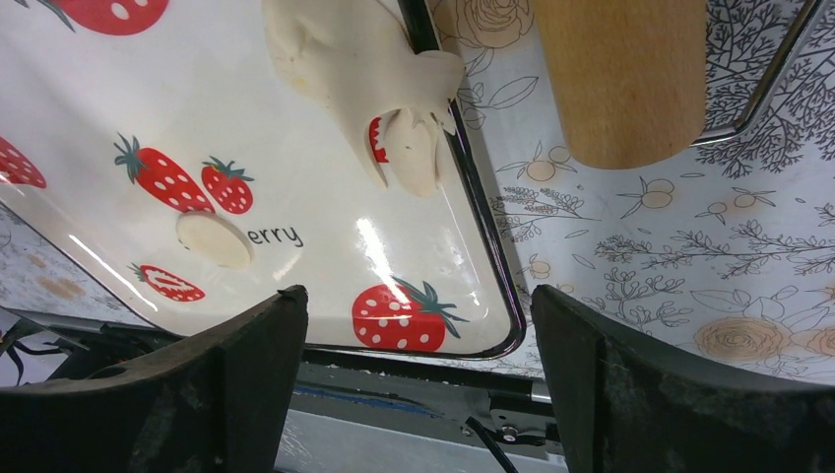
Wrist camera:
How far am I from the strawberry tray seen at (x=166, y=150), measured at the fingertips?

about 178 mm

